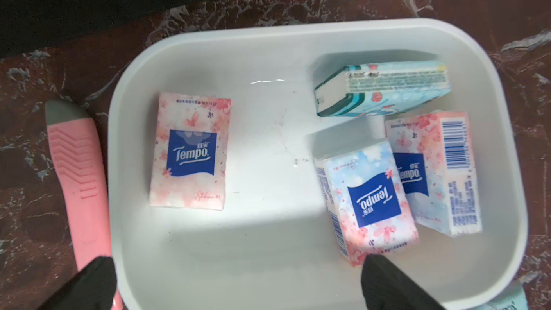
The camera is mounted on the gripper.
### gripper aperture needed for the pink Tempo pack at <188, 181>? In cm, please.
Probably around 5.0 cm.

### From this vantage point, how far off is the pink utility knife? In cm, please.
It's roughly 19.5 cm from the lens.

